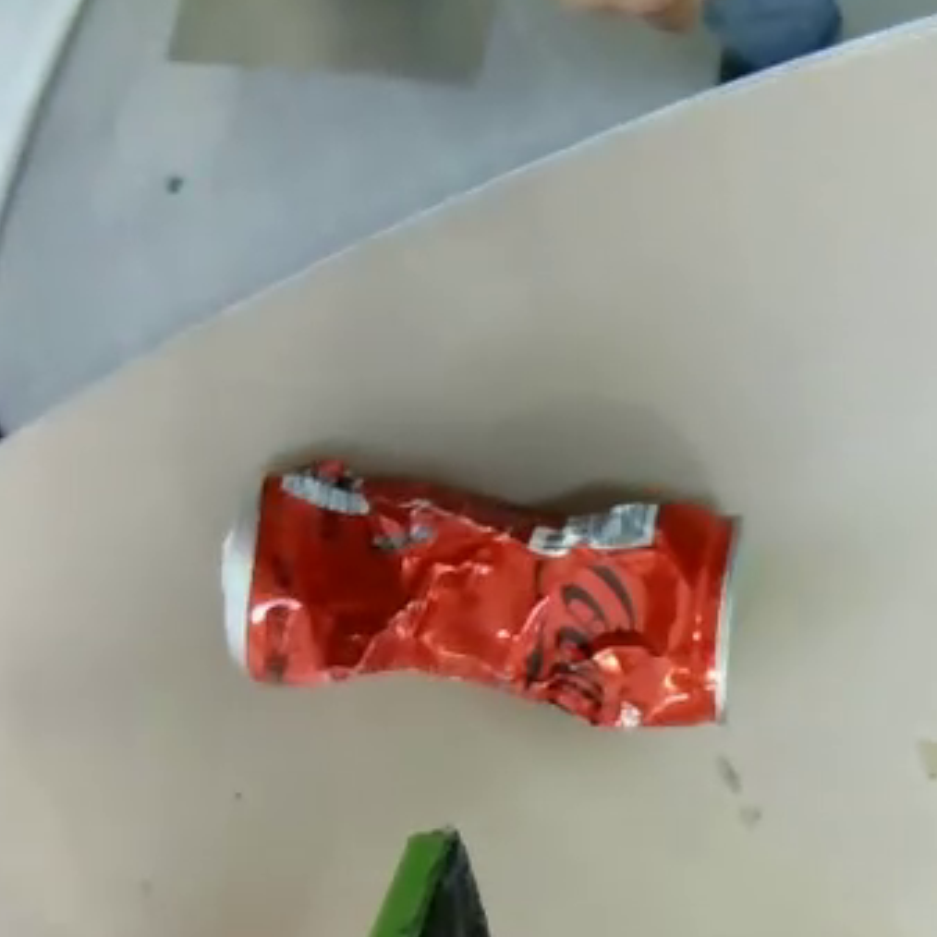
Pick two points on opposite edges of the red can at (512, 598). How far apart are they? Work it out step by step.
Physical span ≈ 11.7 cm
Edges: (222, 565), (728, 624)
Span in the image = √((728 - 222)² + (624 - 565)²) = 509 px
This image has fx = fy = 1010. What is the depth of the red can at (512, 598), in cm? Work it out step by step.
Distance = focal length · physical span / span in the image = 1010 · 11.7 / 509 = 23.2 cm
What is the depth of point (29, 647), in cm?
28.6
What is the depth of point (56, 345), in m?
1.160
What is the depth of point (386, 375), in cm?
26.0
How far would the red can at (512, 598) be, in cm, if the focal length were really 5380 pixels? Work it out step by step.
Distance = focal length · physical span / span in the image = 5380 · 11.7 / 509 = 123.7 cm
